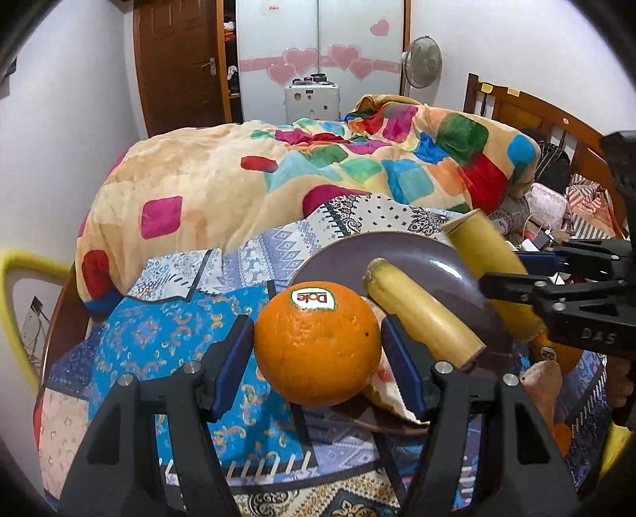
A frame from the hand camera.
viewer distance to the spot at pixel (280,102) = 160.7 cm.
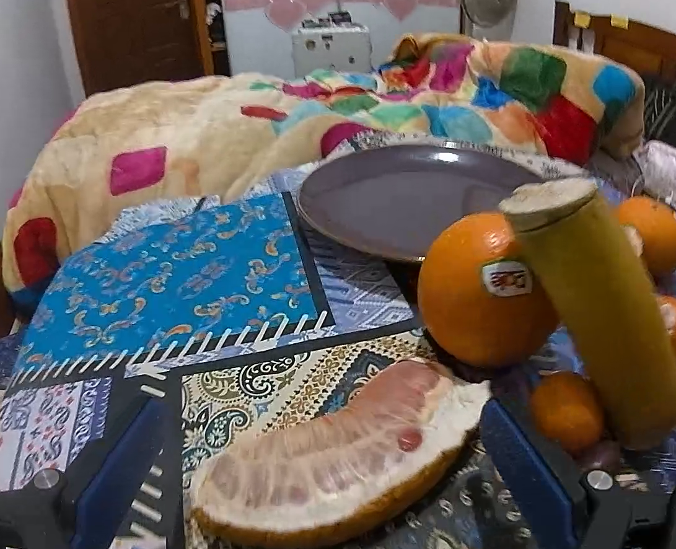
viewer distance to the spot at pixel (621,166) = 64.1 cm.
